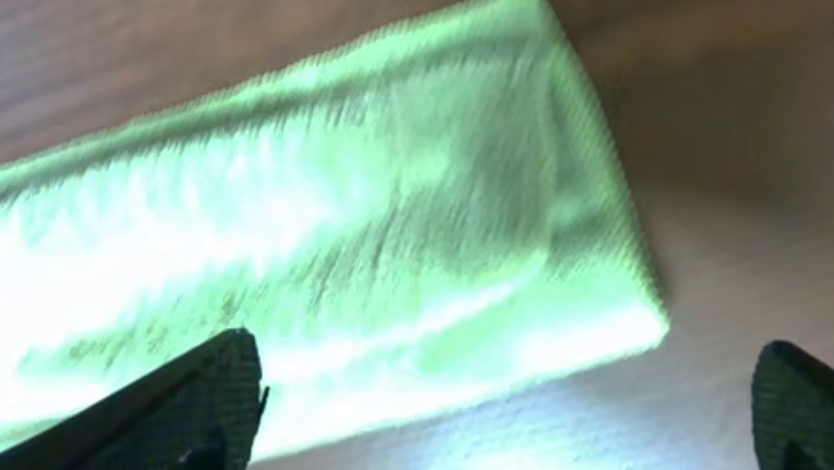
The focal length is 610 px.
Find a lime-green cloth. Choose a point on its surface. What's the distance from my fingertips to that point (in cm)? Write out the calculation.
Where the fingertips would meet: pixel (502, 386), depth ≈ 9.5 cm
Lime-green cloth: pixel (368, 208), depth ≈ 17.4 cm
Forward = object depth - fingertip depth = 17.4 - 9.5 = 7.9 cm
Right of the fingertips ≈ -3.8 cm
Down from the fingertips ≈ -2.1 cm
Total distance = √(forward² + right² + down²) = √(7.9² + (-3.8)² + (-2.1)²) = 9.0 cm
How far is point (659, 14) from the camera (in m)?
0.168
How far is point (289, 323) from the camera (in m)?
0.178
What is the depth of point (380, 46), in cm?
18.1
